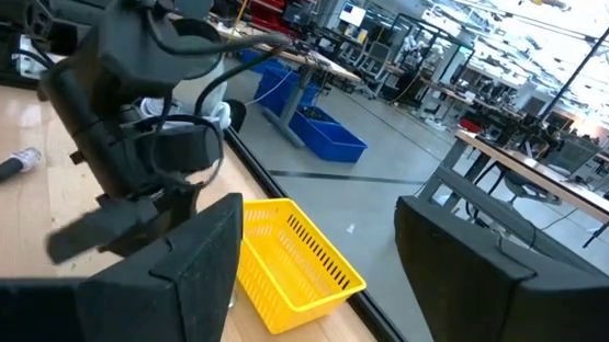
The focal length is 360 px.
- What distance lies between the basket located at (297, 277) and the tips of the gripper, in metres? Answer in a sentence.
- The basket located at (297, 277) lies roughly 0.351 meters from the fingertips.
